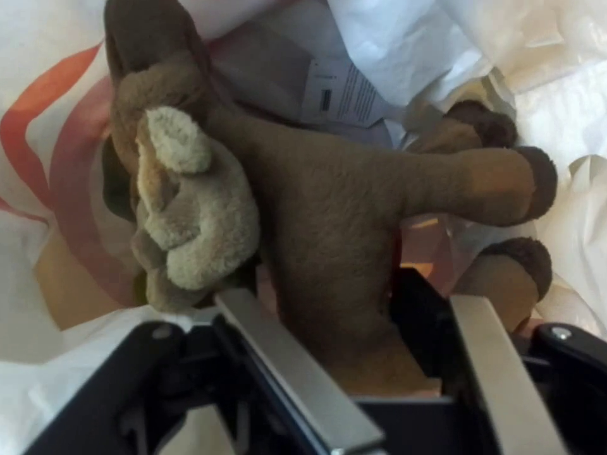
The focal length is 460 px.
farther from viewpoint the plush toy located at <337, 188> vs the white label located at <343, 100>: the white label
estimated width of the white label located at <343, 100>: 3.6 cm
